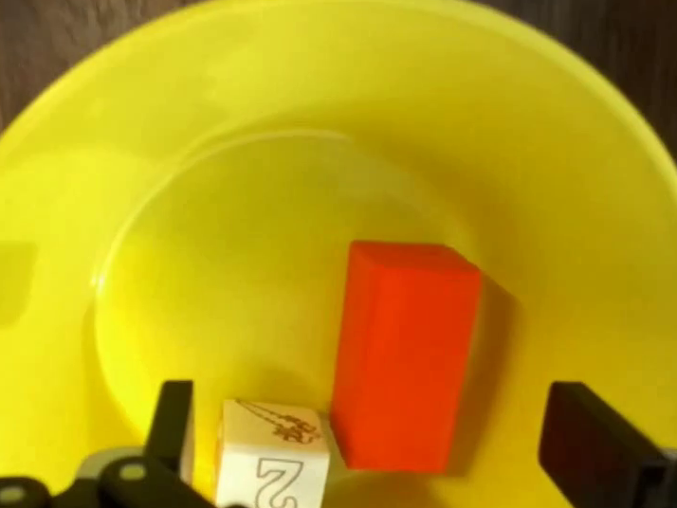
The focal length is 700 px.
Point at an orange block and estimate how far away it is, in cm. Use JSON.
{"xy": [411, 281], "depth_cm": 17.6}
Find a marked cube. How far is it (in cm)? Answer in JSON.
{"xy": [272, 435], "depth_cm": 20.0}
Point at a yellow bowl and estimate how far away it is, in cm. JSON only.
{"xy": [293, 122], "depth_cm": 18.8}
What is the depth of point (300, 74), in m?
0.16
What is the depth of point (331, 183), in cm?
19.8
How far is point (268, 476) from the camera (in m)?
0.20
